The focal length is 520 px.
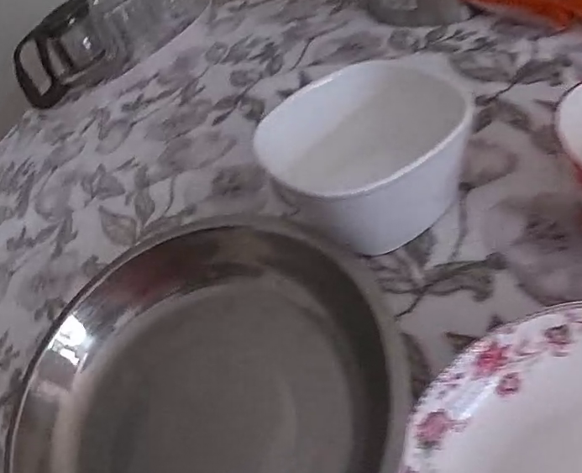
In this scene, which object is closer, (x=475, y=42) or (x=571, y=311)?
(x=571, y=311)

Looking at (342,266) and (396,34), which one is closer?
(342,266)

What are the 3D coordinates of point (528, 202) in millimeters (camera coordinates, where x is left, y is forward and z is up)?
(-132, 270, 22)

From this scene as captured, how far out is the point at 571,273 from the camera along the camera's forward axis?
0.232 meters

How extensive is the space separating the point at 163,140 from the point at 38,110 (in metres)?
0.362

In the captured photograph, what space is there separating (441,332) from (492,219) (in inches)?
3.00

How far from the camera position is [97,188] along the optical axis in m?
0.446

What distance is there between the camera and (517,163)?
293 millimetres

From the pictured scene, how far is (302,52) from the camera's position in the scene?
0.476 meters

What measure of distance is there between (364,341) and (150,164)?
0.911 feet

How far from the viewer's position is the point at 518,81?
0.346 m

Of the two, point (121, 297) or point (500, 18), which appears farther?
point (500, 18)

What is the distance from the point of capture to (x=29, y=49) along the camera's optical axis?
0.584 metres

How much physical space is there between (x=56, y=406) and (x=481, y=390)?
0.806 feet

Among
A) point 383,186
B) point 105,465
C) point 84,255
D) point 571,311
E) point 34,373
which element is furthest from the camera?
point 84,255

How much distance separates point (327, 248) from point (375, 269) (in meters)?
0.038

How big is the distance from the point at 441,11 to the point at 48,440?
17.81 inches

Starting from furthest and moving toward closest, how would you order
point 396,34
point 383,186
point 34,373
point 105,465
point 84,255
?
point 396,34 > point 84,255 > point 34,373 > point 105,465 > point 383,186

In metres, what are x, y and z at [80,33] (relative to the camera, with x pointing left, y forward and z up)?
(0.283, 0.599, 0.269)

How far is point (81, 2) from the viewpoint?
0.585 metres

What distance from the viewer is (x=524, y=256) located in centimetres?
24.9

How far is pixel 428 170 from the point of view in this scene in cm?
23.8

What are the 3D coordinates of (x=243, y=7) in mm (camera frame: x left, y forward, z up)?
(74, 626, 298)
